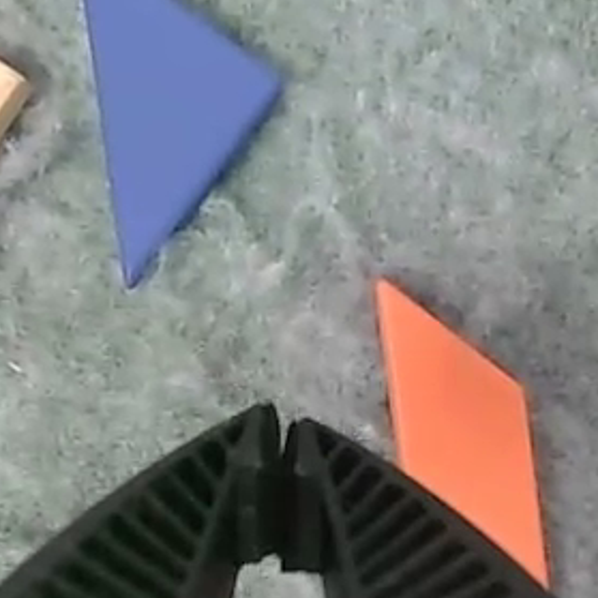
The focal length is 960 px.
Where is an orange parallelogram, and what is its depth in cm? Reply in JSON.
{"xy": [464, 421], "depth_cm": 18.4}
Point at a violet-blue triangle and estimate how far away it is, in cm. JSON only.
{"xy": [168, 93], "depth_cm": 18.0}
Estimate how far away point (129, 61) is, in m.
0.180
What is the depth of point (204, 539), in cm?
10.3
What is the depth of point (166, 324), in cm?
18.5
